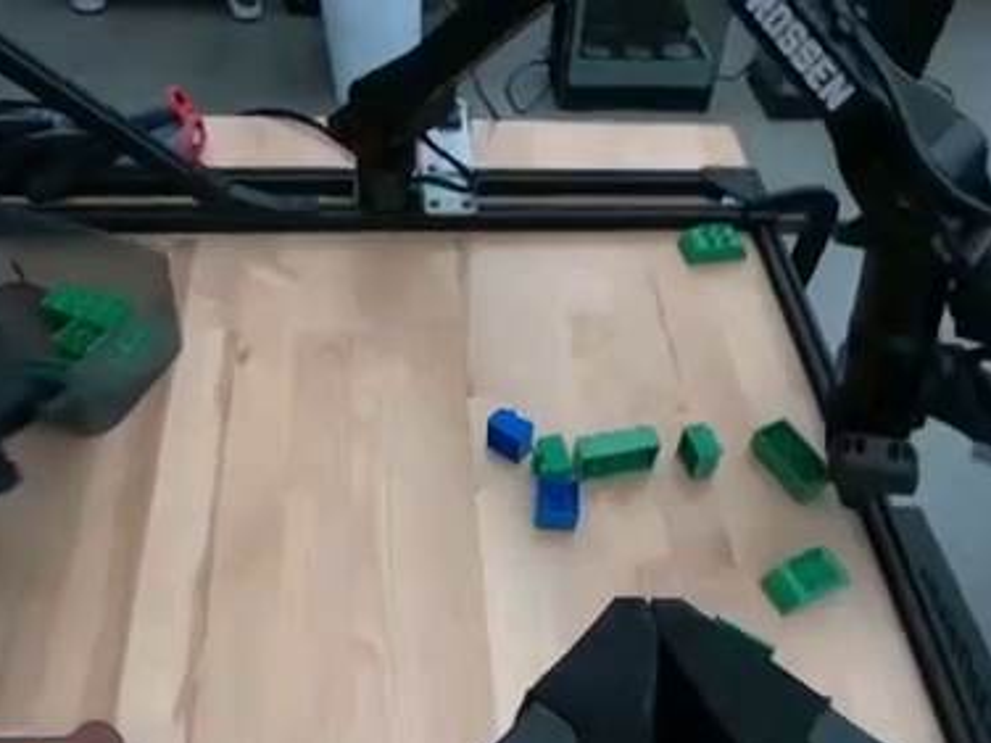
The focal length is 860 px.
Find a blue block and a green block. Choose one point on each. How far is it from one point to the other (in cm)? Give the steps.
Blue block: at (509, 430), depth ~ 65.3 cm
Green block: at (810, 578), depth ~ 62.2 cm
Gap in the image plane ~ 24.6 cm
Depth gap = 65.3 - 62.2 = 3.1 cm
Distance = sqrt(gap in the image plane**2 + depth gap**2) = sqrt(24.6**2 + 3.1**2) = 24.8 cm
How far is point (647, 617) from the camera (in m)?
0.097
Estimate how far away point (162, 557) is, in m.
0.593
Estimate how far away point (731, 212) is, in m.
0.868
